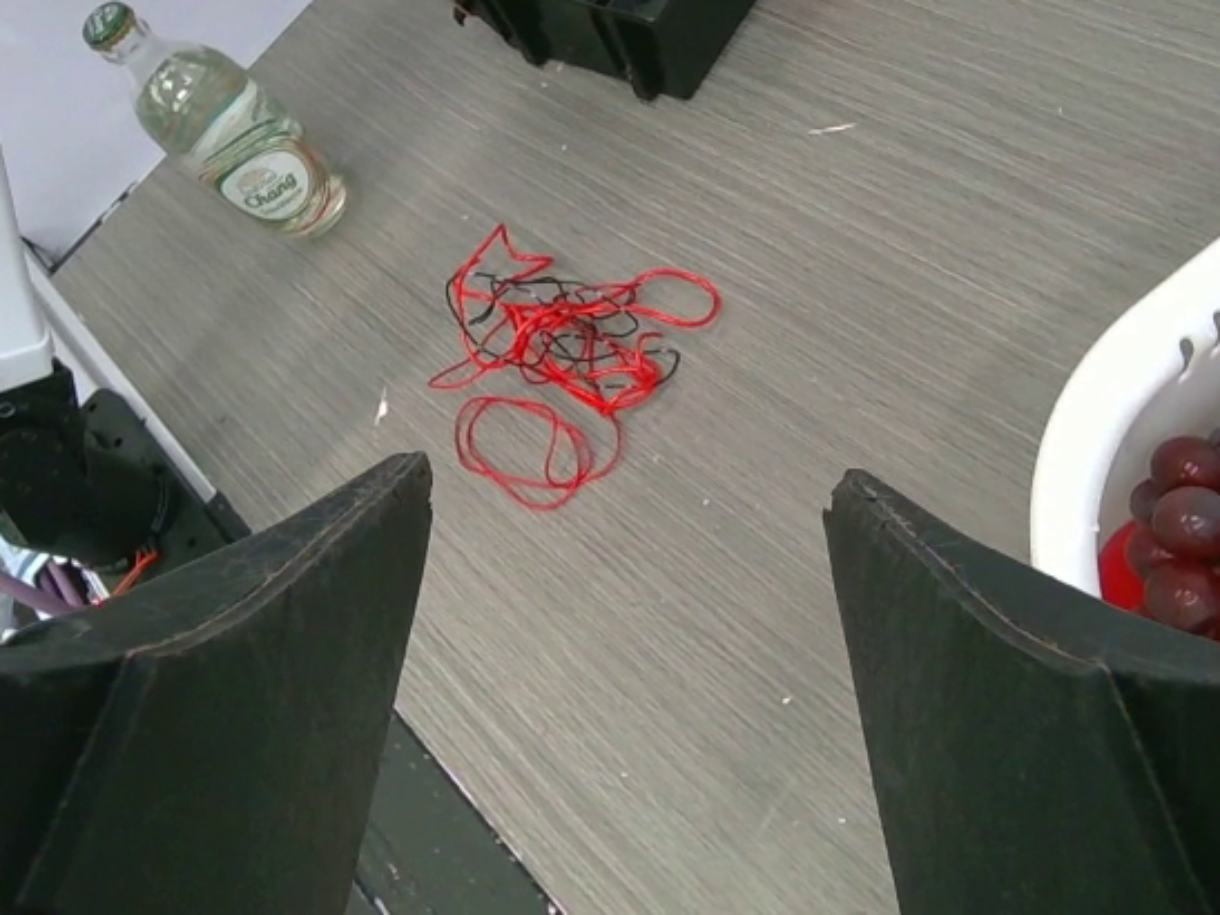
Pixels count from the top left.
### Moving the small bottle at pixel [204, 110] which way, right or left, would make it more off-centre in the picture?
Left.

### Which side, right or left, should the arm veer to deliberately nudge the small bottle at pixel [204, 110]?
Left.

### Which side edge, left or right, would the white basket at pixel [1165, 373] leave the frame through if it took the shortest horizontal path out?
Right.

